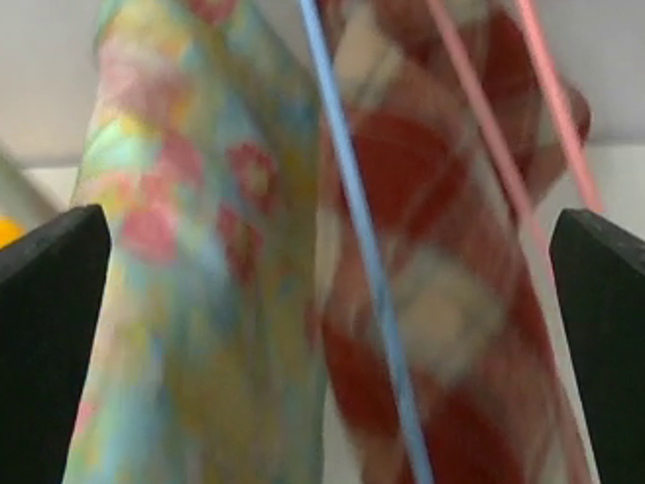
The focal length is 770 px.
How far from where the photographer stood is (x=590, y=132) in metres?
0.591

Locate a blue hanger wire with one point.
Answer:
[352,191]

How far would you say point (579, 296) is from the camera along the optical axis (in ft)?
0.449

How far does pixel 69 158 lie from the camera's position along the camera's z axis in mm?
714

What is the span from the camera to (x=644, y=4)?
19.16 inches

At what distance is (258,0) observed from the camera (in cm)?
52.0

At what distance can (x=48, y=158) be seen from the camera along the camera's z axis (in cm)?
71.8
